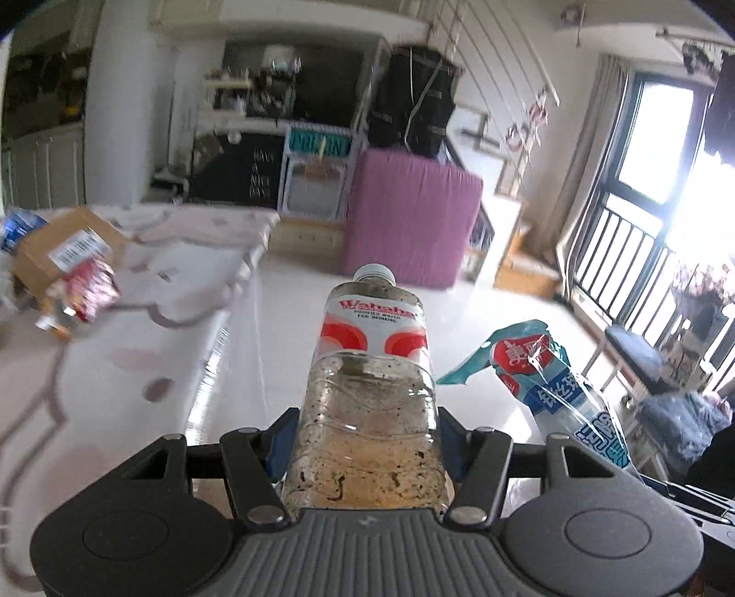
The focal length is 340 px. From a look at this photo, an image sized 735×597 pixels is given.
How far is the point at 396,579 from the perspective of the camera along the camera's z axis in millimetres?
47

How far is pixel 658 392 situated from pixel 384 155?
5.755 ft

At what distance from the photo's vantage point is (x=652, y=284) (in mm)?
1743

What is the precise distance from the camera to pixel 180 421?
0.203 m

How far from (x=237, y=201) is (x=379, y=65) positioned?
119.9 centimetres

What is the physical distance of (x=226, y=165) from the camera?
5.944 feet

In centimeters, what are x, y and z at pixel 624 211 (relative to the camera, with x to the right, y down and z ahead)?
(198.0, -94.3, 195.8)

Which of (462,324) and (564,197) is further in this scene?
(564,197)

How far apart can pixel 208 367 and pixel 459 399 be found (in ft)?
4.194

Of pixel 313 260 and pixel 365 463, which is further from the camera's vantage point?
pixel 313 260

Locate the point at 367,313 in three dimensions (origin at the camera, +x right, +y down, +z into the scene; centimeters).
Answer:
(0.0, -0.9, 14.0)

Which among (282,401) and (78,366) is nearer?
(78,366)

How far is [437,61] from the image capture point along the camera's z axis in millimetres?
1423

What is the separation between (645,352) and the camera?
125.3 cm

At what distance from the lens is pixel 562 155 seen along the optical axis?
2197 millimetres

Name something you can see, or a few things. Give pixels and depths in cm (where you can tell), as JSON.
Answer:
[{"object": "red wrapper", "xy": [90, 287], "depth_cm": 25.0}, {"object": "cardboard box", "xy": [55, 248]}, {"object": "patterned bed", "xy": [152, 294], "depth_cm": 30.6}]

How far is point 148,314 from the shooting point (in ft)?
0.924

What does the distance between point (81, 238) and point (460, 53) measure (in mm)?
2090
